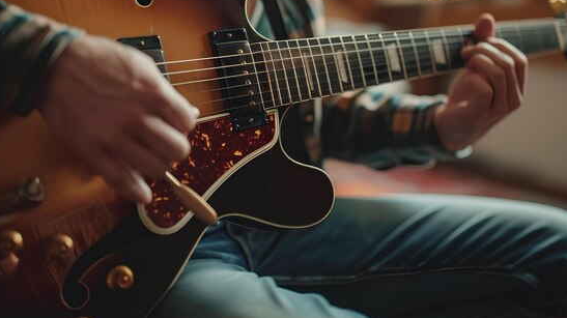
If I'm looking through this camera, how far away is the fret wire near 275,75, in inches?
26.5 inches
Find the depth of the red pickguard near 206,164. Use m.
0.628 metres
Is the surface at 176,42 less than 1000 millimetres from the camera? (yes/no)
yes
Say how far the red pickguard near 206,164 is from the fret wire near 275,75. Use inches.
4.3 inches
